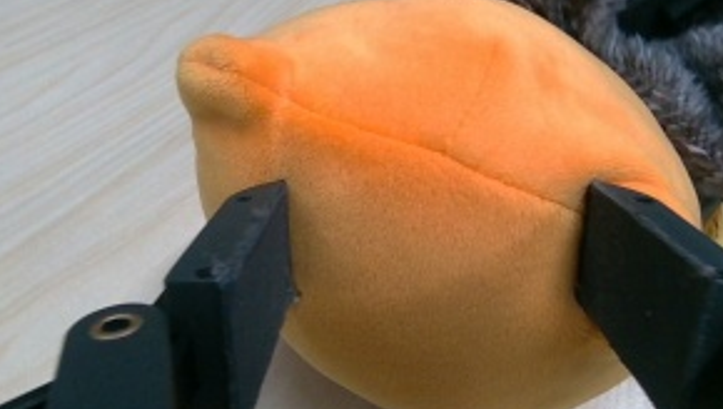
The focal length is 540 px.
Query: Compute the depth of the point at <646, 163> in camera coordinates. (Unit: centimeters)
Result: 9.4 centimeters
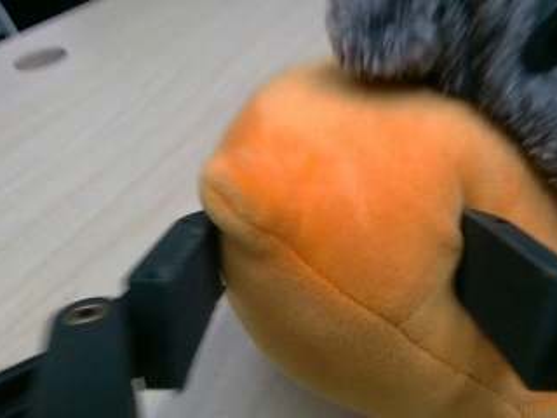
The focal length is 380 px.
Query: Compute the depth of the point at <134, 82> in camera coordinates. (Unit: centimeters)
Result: 33.6 centimeters
